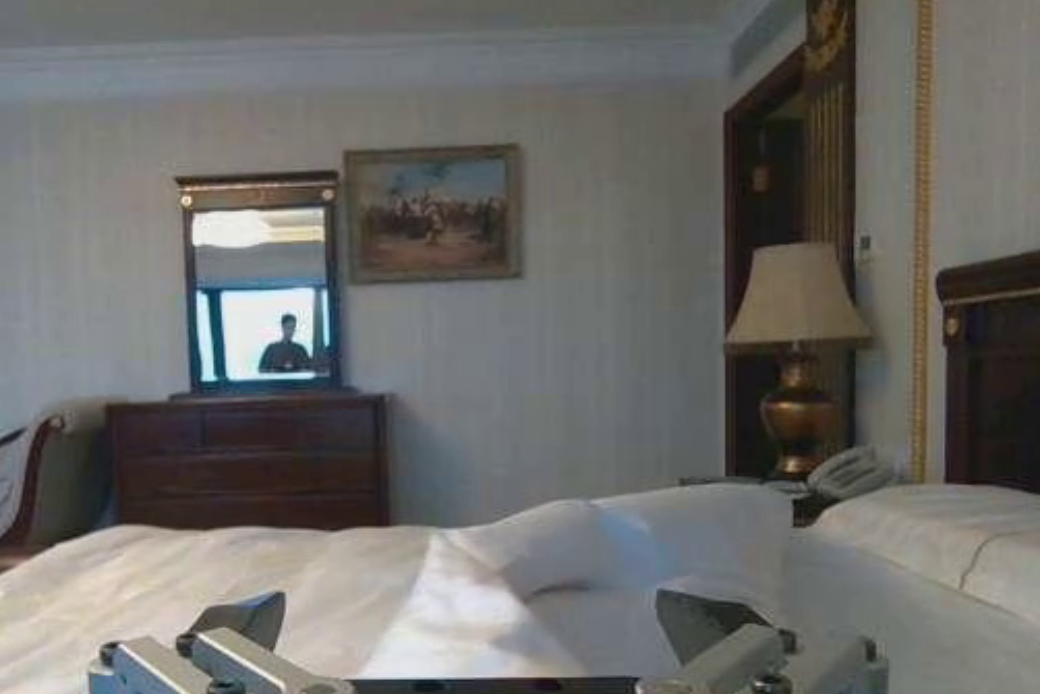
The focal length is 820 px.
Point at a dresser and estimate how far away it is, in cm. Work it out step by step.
Location: (297, 460)
Edges: (115, 465), (387, 459)
Apparent size = √((387 - 115)² + (465 - 459)²) = 272 px
Physical size ≈ 111.7 cm
Depth = focal length × physical size / apparent size = 820 × 111.7 / 272 = 336.7 cm
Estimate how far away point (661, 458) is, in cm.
379.7
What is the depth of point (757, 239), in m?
3.553
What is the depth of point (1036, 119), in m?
1.775
